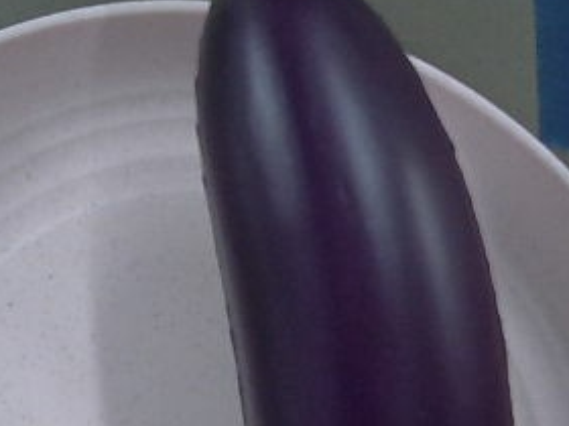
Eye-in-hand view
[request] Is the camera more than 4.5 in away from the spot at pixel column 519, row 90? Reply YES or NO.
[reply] YES
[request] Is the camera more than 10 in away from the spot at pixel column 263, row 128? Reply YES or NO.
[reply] NO
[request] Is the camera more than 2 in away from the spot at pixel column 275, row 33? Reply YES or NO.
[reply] YES
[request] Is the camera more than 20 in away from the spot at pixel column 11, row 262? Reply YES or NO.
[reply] NO
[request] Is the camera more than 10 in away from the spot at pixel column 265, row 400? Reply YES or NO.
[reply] NO
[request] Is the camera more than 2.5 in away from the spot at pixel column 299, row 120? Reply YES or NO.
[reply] YES
